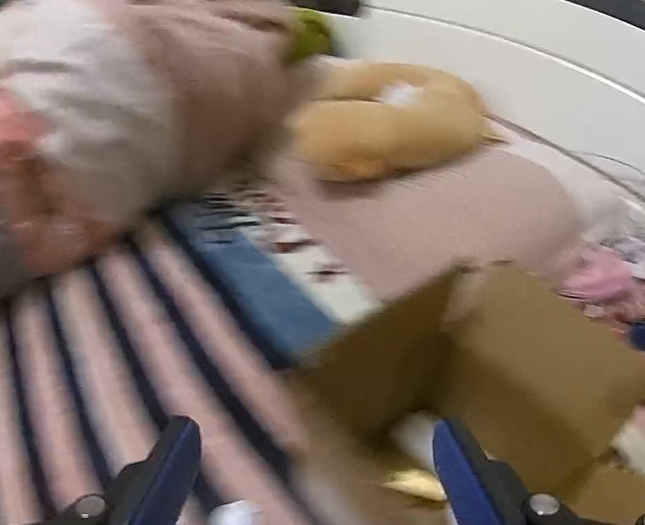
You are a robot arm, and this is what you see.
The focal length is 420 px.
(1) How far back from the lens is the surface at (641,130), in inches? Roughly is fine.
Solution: 19 inches.
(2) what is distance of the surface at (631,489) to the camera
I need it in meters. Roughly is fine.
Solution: It's 0.18 meters away.
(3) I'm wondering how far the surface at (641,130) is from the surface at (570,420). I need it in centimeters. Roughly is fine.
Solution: approx 53 centimeters
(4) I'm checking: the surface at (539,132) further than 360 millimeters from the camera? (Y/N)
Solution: Y
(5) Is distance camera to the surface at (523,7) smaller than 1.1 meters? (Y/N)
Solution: Y
